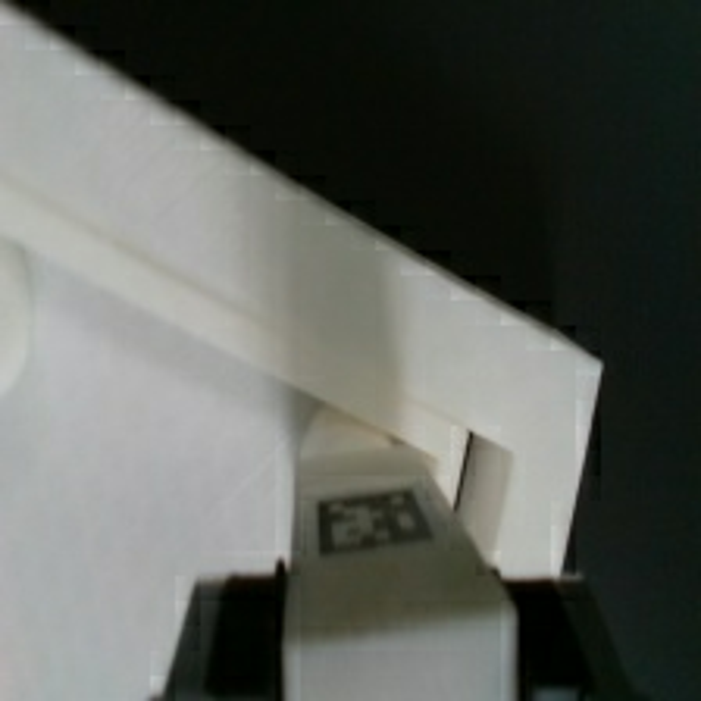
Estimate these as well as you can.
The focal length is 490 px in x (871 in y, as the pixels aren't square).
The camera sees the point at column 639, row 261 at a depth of 16.1 cm.
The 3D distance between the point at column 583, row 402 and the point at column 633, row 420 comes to 4.5 cm.
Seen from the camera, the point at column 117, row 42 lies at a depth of 14.0 cm.
